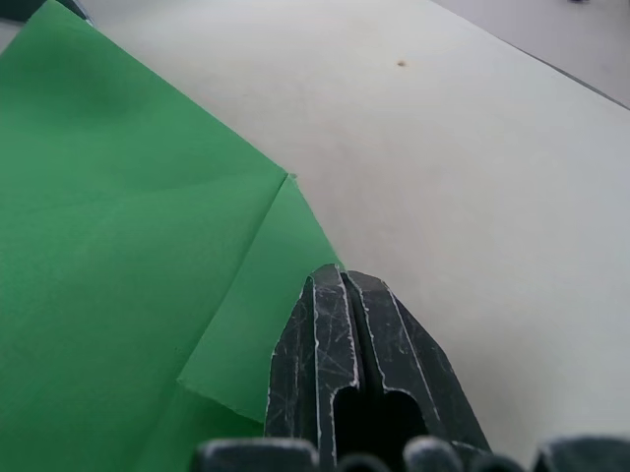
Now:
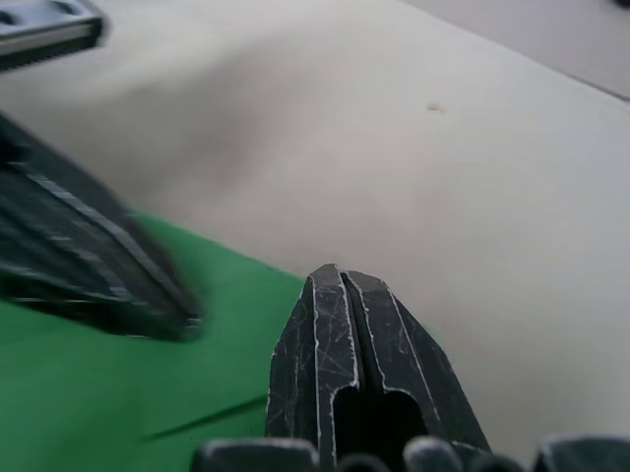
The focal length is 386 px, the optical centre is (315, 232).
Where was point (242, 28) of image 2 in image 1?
out of view
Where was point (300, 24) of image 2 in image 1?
out of view
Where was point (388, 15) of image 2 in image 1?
out of view
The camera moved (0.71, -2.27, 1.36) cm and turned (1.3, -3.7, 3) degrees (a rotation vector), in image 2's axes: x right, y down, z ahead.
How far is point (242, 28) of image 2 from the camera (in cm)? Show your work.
Same point in image 1: out of view, so can't triangulate
Depth by eye: about 17.4 cm
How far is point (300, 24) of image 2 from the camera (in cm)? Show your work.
Same point in image 1: out of view, so can't triangulate
Depth by eye: about 18.0 cm
